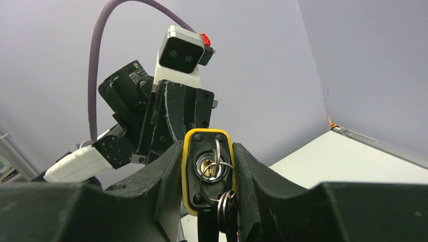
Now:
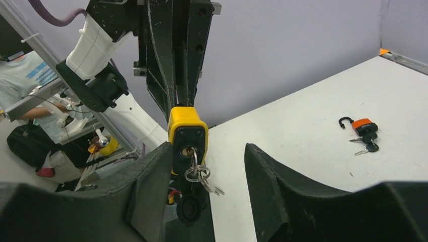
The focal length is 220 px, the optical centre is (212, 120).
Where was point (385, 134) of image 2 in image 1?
hidden
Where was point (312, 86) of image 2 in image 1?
[281, 161]
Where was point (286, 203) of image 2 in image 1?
on the gripper
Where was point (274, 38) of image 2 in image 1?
[243, 121]
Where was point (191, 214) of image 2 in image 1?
moved
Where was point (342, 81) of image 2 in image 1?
[307, 155]
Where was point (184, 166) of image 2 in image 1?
moved
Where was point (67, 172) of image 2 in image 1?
out of view
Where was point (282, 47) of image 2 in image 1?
[251, 129]
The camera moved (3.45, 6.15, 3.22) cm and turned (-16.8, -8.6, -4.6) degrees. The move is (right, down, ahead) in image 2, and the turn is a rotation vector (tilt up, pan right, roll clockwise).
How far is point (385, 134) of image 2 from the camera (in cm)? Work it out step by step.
Same point in image 1: hidden, so can't triangulate
Depth by eye ≈ 53.4 cm
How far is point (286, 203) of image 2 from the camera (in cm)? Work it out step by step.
Same point in image 1: it moves with the camera, so can't triangulate
Depth by eye ≈ 6.9 cm
